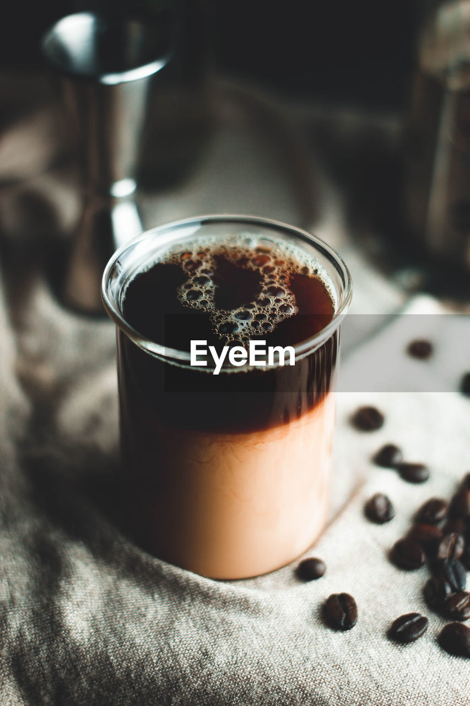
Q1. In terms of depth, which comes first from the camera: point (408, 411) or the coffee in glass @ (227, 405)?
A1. The coffee in glass @ (227, 405)

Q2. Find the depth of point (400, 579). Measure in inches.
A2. 16.0 in

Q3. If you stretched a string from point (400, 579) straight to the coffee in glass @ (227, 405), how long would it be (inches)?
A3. 3.9 in

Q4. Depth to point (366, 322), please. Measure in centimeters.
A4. 52.2 cm

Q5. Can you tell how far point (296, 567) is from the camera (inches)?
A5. 16.2 in

